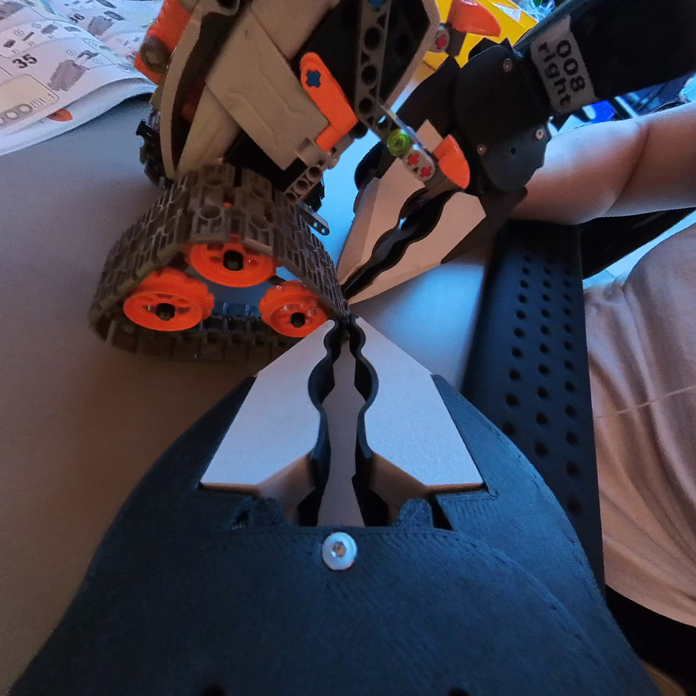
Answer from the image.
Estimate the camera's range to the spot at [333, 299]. 5.1 inches
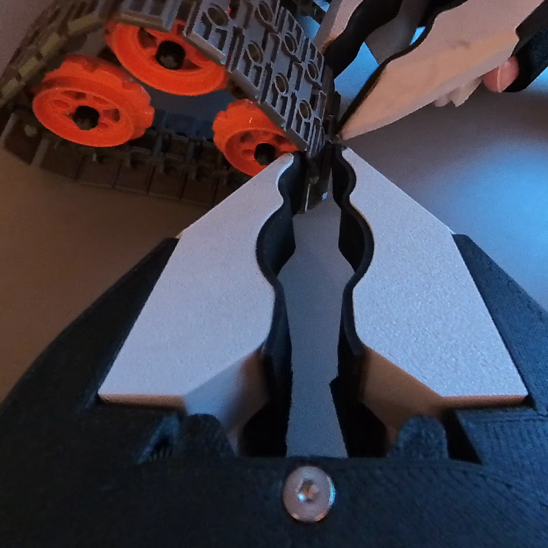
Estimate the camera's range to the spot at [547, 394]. 2.5 inches
